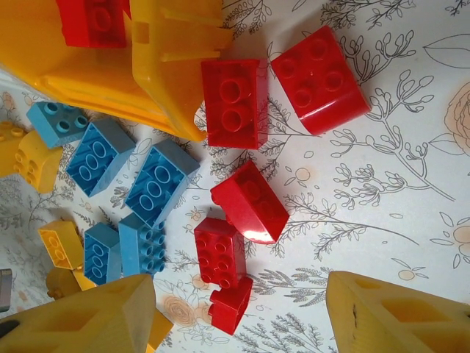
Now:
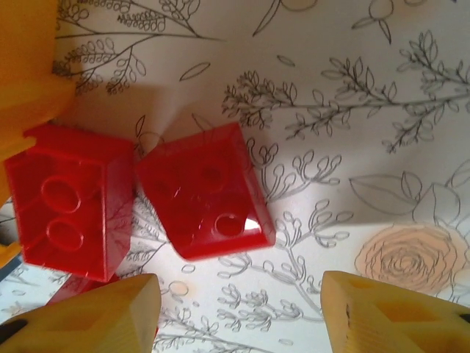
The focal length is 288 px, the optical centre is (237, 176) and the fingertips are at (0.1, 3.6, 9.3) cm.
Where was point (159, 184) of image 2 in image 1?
[286, 69]
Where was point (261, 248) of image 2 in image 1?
[363, 114]
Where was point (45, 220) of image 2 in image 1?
[221, 112]
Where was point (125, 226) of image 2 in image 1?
[264, 126]
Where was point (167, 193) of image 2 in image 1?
[291, 74]
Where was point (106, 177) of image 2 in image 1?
[255, 75]
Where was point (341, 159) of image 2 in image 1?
[413, 33]
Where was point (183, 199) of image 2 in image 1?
[302, 76]
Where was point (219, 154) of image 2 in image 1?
[321, 38]
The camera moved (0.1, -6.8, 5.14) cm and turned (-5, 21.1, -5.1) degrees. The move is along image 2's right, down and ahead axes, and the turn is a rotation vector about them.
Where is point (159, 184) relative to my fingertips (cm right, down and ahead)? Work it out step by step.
Match in image 1: (286, 69)
Lens distortion: small
With the camera's turn undone = (286, 69) rotated by (5, -21.1, 5.1) degrees = (190, 39)
Parallax in y = 39 − 184 = -145 px
Pixels from centre = 39 − 176 = -137 px
Depth = (focal length × move down − pixels from centre × move ahead) / parallax = (288 × (-6.8) − (-137) × 5.14) / (-145) = (-1958.4 − (-704.18)) / (-145) = -1254.22 / (-145) = 8.6 cm
Right of the camera = (x − centre x) × depth / focal length = (159 − 237) × 8.6 / 288 = -2.3 cm
Down from the camera = (y − centre y) × depth / focal length = (184 − 176) × 8.6 / 288 = 0.2 cm
Offset = (right, down, depth) − fingertips = (-2.3, 0.2, 8.6) − (0.1, 3.6, 9.3) = (-2.4, -3.4, -0.7) cm
Is that point where the fingertips would close? no
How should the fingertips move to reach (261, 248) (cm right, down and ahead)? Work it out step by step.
Match in image 1: (363, 114)
Lens distortion: small
With the camera's turn undone = (363, 114) rotated by (5, -21.1, 5.1) degrees = (257, 100)
Parallax in y = 100 − 248 = -148 px
Pixels from centre = 100 − 176 = -76 px
Depth = (focal length × move down − pixels from centre × move ahead) / parallax = (288 × (-6.8) − (-76) × 5.14) / (-148) = (-1958.4 − (-390.64)) / (-148) = -1567.76 / (-148) = 10.6 cm
Right of the camera = (x − centre x) × depth / focal length = (261 − 237) × 10.6 / 288 = 0.9 cm
Down from the camera = (y − centre y) × depth / focal length = (248 − 176) × 10.6 / 288 = 2.6 cm
Offset = (right, down, depth) − fingertips = (0.9, 2.6, 10.6) − (0.1, 3.6, 9.3) = (0.8, -1.0, 1.3) cm
Is that point where the fingertips would close? no
